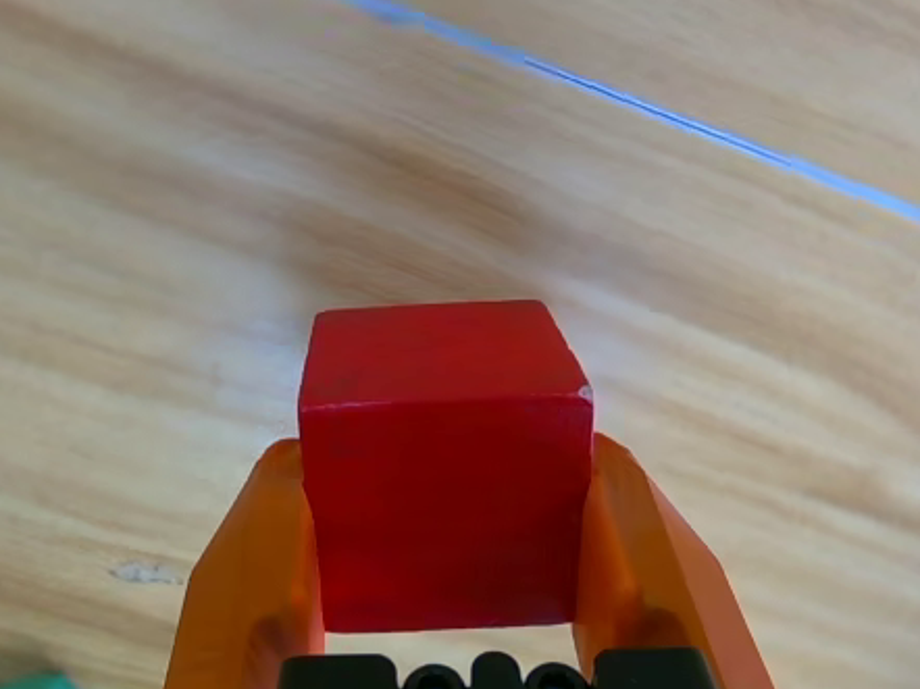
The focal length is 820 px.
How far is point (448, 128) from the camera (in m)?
0.156
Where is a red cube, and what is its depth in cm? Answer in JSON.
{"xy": [444, 413], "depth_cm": 10.8}
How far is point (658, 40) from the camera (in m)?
0.149
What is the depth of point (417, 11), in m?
0.146
